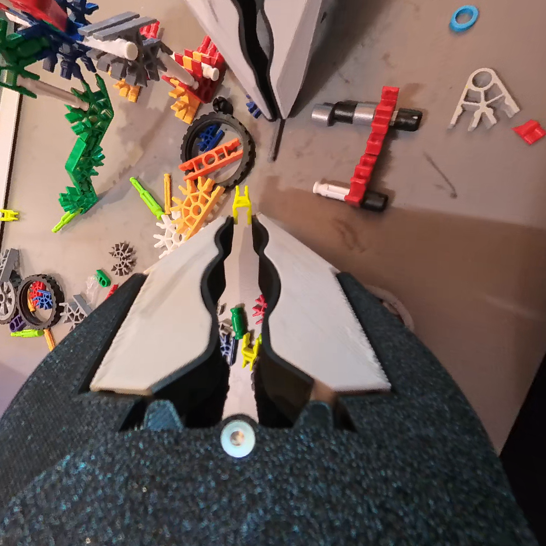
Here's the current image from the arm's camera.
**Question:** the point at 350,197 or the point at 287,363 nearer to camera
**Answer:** The point at 287,363

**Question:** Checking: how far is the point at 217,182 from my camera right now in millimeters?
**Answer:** 171 mm

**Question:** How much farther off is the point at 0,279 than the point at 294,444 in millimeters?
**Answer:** 166 mm

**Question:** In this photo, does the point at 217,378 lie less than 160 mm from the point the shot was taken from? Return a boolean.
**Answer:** True

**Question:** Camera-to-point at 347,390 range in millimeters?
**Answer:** 67 mm

